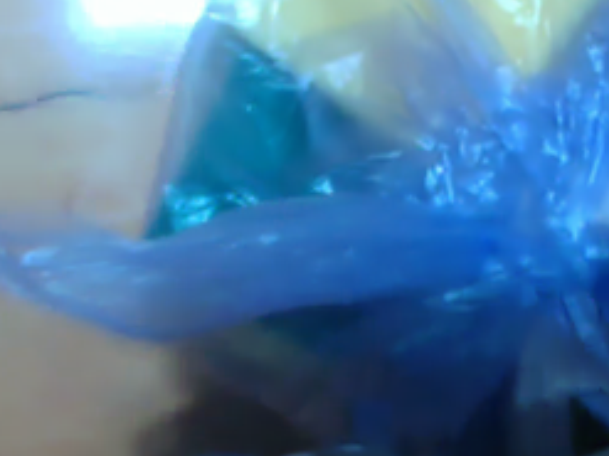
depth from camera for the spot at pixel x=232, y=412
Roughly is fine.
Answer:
Seen from the camera, the spot at pixel x=232, y=412 lies at a depth of 409 mm.
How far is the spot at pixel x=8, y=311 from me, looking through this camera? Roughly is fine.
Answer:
In camera coordinates, the spot at pixel x=8, y=311 has a depth of 399 mm.
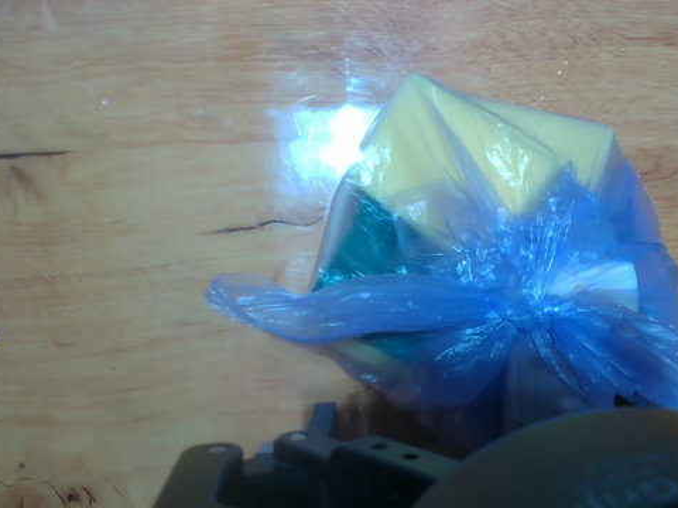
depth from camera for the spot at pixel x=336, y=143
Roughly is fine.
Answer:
Seen from the camera, the spot at pixel x=336, y=143 lies at a depth of 428 mm.
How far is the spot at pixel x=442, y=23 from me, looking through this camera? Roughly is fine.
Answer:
In camera coordinates, the spot at pixel x=442, y=23 has a depth of 424 mm.
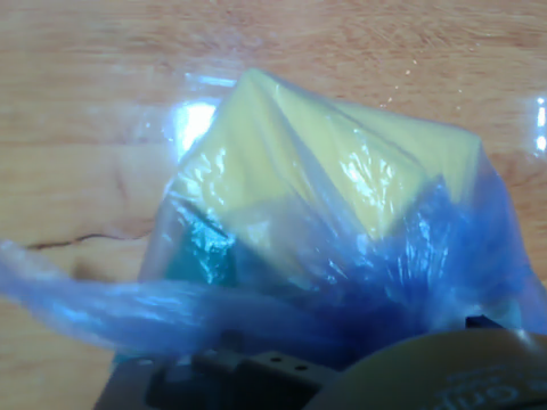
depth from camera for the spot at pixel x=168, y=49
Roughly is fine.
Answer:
Seen from the camera, the spot at pixel x=168, y=49 lies at a depth of 308 mm.
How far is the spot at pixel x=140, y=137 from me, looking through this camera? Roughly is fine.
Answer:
In camera coordinates, the spot at pixel x=140, y=137 has a depth of 305 mm.
